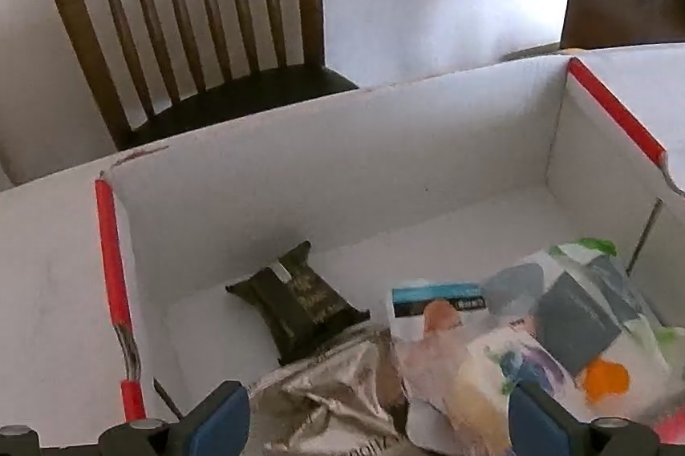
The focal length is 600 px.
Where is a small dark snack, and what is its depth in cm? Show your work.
Location: (303, 314)
Opposite edges: (271, 264), (327, 341)
Size in the image = sqrt((327 - 271)**2 + (341 - 264)**2) = 95 px
Real size ~ 5.5 cm
Distance from the camera = focal length * real size / size in the image = 600 * 5.5 / 95 = 34.7 cm
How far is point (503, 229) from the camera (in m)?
0.394
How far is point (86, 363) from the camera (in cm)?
33.2
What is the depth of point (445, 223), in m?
0.397
